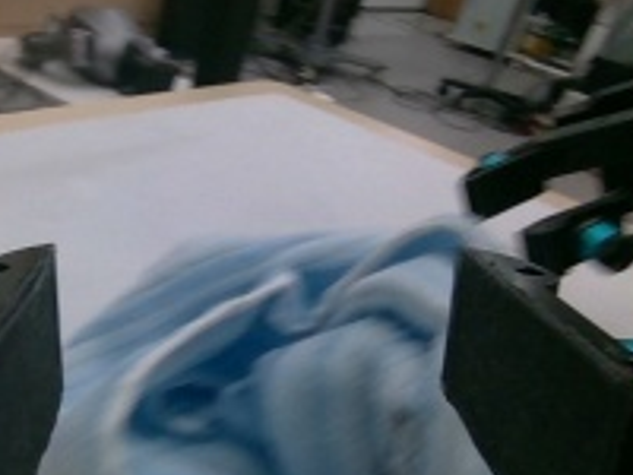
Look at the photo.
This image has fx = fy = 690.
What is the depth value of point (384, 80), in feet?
11.8
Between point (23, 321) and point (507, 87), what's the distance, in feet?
12.9
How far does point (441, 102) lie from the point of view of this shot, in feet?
11.9
